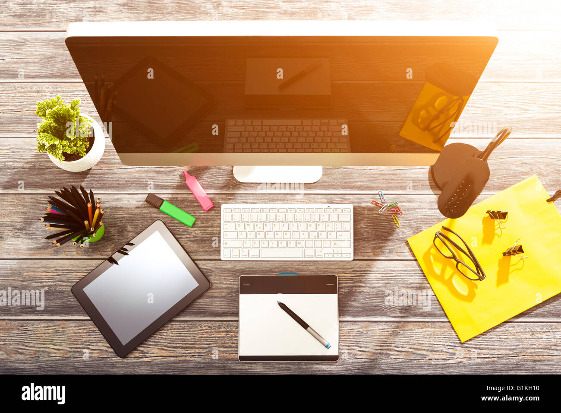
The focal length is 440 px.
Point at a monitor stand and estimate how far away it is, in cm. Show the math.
Location: (278, 174)
Opposite edges: (234, 173), (320, 174)
Apparent span = sqrt((320 - 234)**2 + (174 - 173)**2) = 86 px
Physical span ~ 18.8 cm
Depth = focal length * physical span / apparent span = 440 * 18.8 / 86 = 96.2 cm
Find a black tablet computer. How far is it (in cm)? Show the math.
Location: (140, 287)
Opposite edges: (96, 326), (184, 249)
Apparent span = sqrt((184 - 96)**2 + (326 - 249)**2) = 117 px
Physical span ~ 24.9 cm
Depth = focal length * physical span / apparent span = 440 * 24.9 / 117 = 93.6 cm
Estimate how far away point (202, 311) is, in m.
0.94
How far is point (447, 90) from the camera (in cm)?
68.7
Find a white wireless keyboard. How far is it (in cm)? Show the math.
Location: (286, 233)
Opposite edges: (221, 233), (352, 231)
Apparent span = sqrt((352 - 221)**2 + (233 - 231)**2) = 131 px
Physical span ~ 28.5 cm
Depth = focal length * physical span / apparent span = 440 * 28.5 / 131 = 95.7 cm
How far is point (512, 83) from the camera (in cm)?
99.6
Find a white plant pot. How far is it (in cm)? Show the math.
Location: (89, 156)
Opposite edges: (65, 170), (103, 134)
Apparent span = sqrt((103 - 65)**2 + (170 - 134)**2) = 52 px
Physical span ~ 11.1 cm
Depth = focal length * physical span / apparent span = 440 * 11.1 / 52 = 93.9 cm
